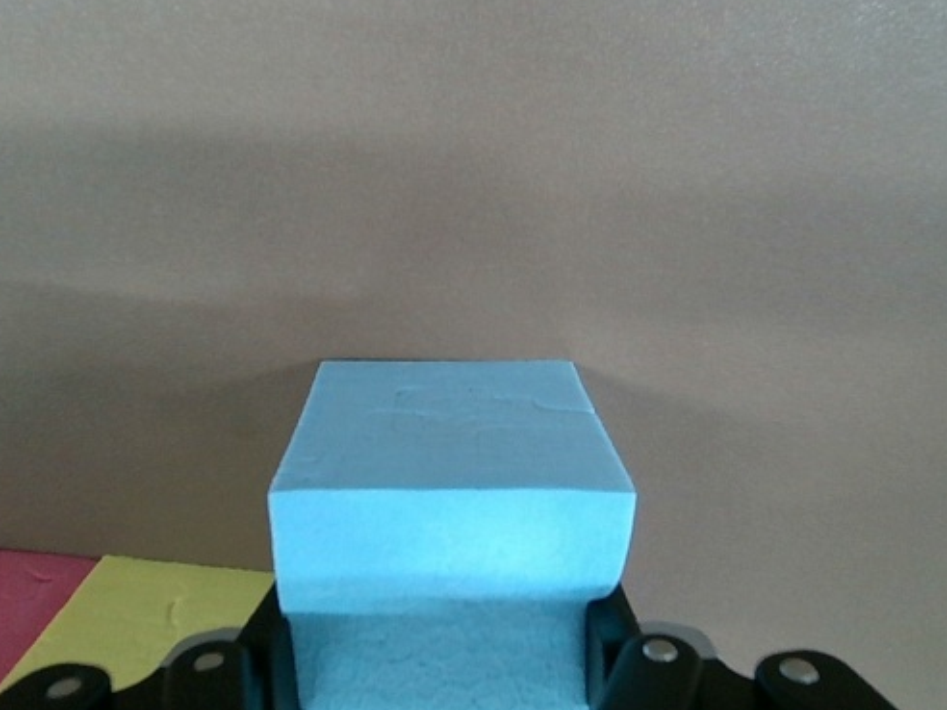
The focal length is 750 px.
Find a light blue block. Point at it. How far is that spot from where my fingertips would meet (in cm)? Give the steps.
Where the fingertips would meet: pixel (450, 582), depth ≈ 16.4 cm
Light blue block: pixel (453, 499), depth ≈ 11.8 cm
Forward = object depth − fingertip depth = 11.8 − 16.4 = -4.6 cm
Right of the fingertips ≈ 0.3 cm
Down from the fingertips ≈ -3.0 cm
Distance = √(forward² + right² + down²) = √((-4.6)² + 0.3² + (-3.0)²) = 5.5 cm
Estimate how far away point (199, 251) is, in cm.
16.7
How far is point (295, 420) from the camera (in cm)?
17.9
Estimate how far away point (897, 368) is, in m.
0.18
